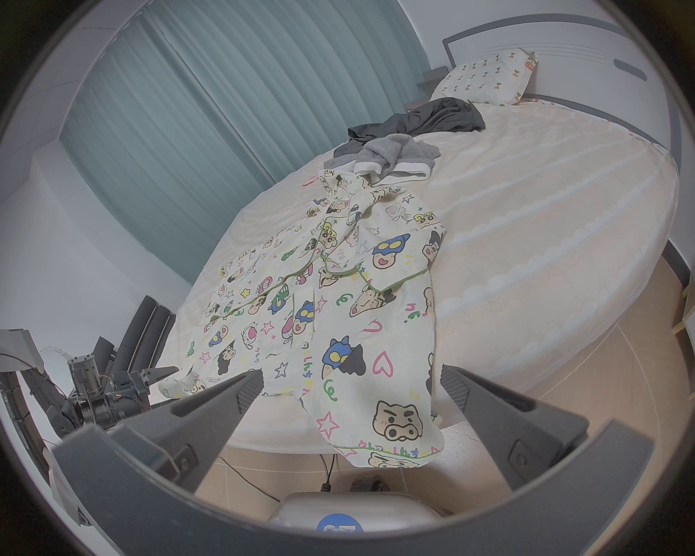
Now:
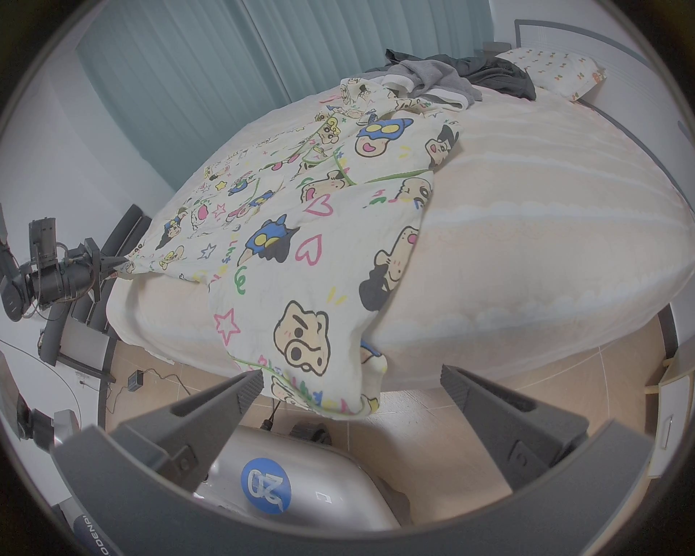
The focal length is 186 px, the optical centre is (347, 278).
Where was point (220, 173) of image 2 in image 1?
[236, 275]
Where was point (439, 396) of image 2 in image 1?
hidden
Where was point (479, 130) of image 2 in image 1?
[445, 203]
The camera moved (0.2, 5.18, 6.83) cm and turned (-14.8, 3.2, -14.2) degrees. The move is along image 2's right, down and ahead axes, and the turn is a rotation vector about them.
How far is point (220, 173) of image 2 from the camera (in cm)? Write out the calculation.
In image 1: (236, 275)
Lens distortion: too large to triangulate
Depth by eye ≈ 38.0 cm
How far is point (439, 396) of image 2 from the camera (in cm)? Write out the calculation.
In image 1: hidden, so can't triangulate
Depth by eye ≈ 39.9 cm
